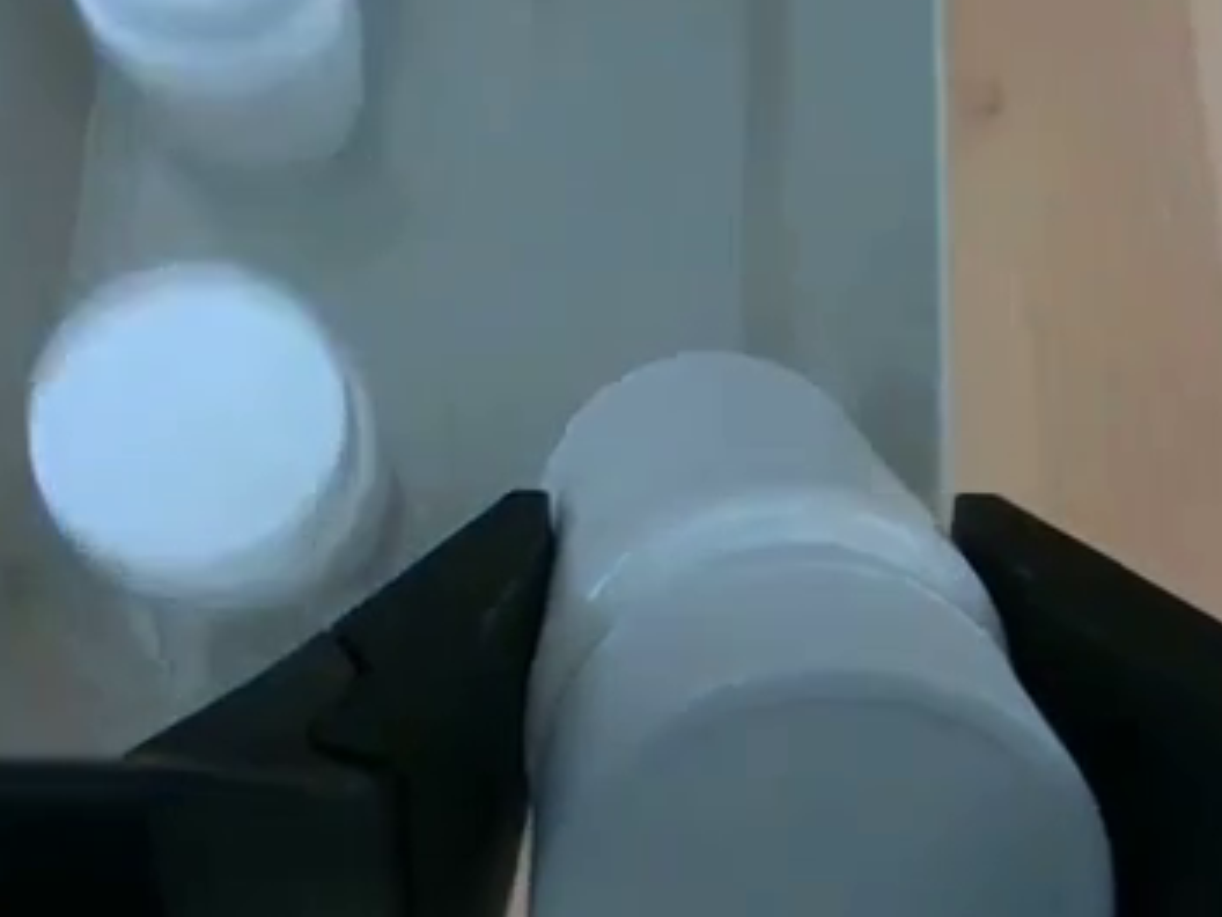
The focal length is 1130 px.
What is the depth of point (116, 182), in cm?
20.9
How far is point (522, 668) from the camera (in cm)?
8.4
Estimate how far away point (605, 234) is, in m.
0.221
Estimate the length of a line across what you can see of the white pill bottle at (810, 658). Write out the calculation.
Physical size: about 3.4 cm
Endpoints: (536, 658), (1008, 658)
Size in pixels = 1008 - 536 = 472 px
